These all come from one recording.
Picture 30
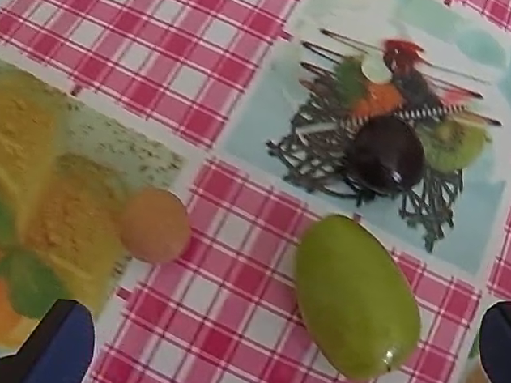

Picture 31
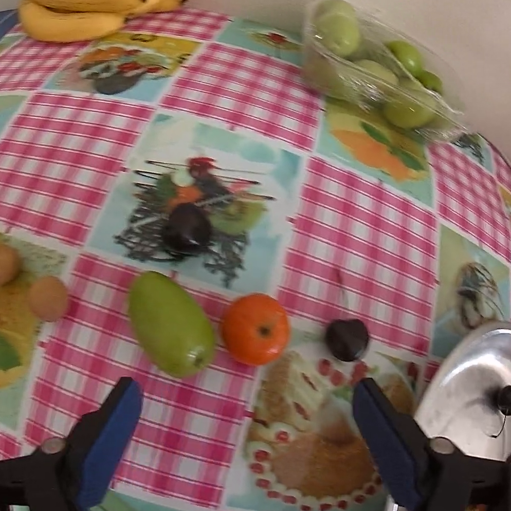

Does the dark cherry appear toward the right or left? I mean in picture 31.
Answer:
right
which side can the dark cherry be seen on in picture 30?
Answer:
right
